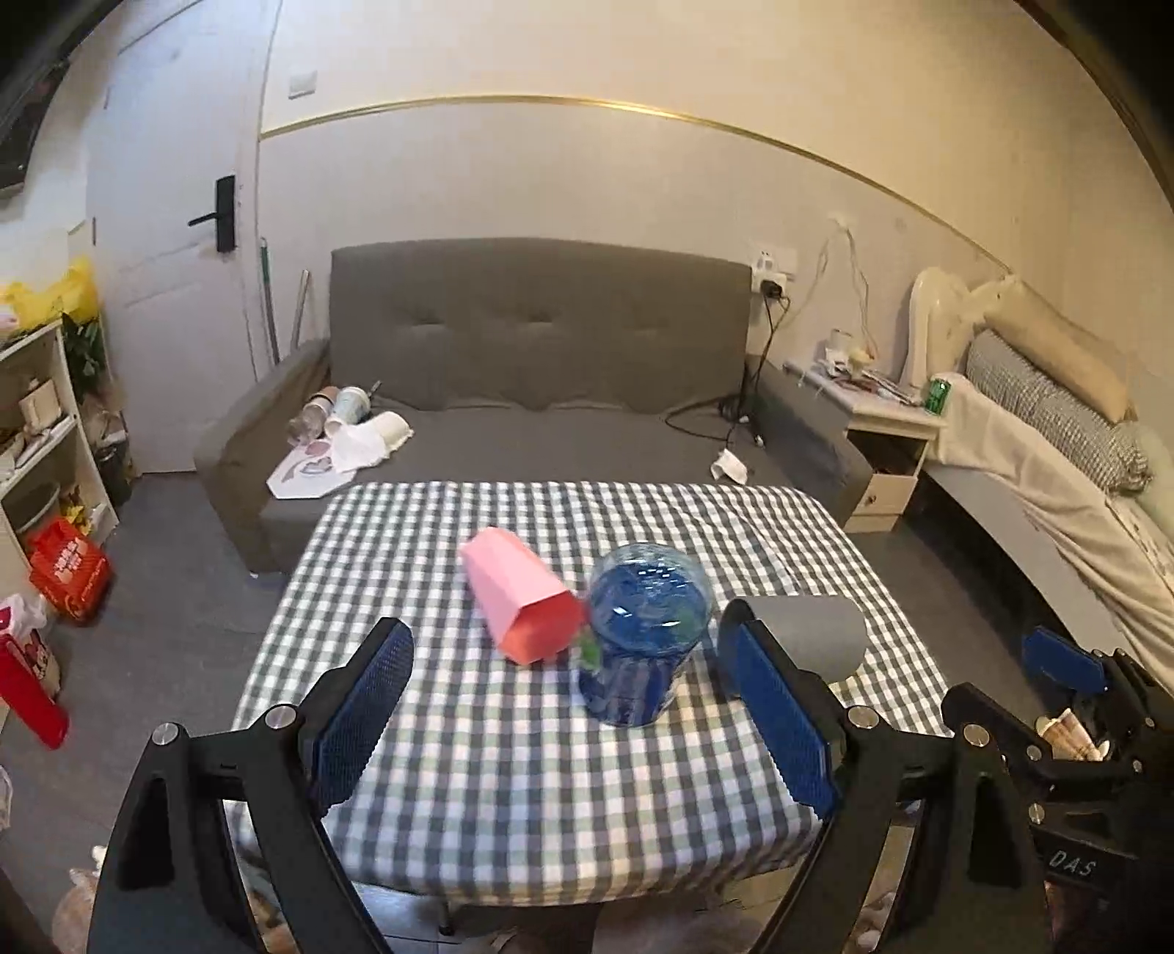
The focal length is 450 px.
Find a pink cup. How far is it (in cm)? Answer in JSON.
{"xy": [532, 614], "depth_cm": 28.4}
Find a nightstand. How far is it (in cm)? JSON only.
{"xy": [866, 425], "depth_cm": 105.3}
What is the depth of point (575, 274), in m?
1.04
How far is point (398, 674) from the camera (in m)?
0.10
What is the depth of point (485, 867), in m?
0.18
